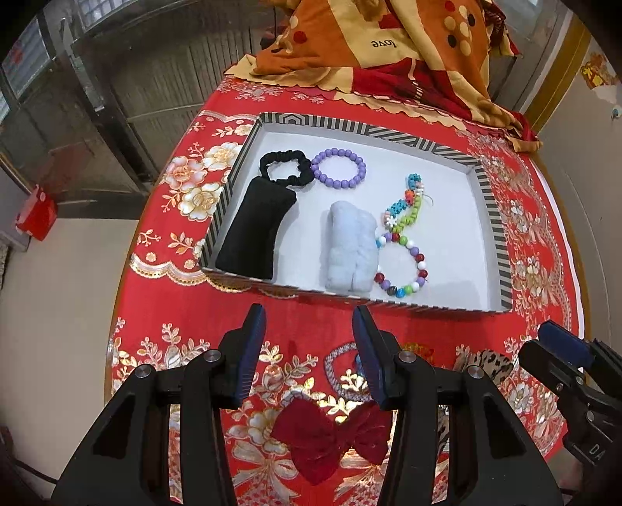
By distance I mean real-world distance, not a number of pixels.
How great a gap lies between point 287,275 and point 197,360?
161 mm

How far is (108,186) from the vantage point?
104.3 cm

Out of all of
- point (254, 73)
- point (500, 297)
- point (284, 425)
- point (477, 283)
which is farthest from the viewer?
point (254, 73)

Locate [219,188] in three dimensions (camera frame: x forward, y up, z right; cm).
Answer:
(27.4, 8.1, -10.8)

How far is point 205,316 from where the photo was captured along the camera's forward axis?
0.216 meters

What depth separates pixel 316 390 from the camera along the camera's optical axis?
0.194 meters

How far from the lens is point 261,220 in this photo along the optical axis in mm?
219

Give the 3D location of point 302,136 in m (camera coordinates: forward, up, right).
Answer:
(0.309, 0.166, -0.007)

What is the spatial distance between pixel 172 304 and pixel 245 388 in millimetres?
185

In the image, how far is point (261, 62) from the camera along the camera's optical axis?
368 millimetres

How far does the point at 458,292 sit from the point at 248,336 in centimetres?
24.0

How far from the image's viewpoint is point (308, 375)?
200 millimetres

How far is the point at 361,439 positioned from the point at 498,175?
1.515 feet

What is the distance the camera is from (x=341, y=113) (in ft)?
1.131

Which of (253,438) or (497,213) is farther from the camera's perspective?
(497,213)

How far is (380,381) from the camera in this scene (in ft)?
0.230

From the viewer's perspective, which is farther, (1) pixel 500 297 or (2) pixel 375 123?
(2) pixel 375 123

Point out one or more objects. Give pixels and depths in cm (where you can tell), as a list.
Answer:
- striped-rim tray (491, 218): 24.7 cm
- dark red bow (330, 436): 16.1 cm
- multicolour bead bracelet (402, 264)
- black cushion (254, 229): 21.5 cm
- purple bead bracelet (338, 168)
- beaded strand (406, 202)
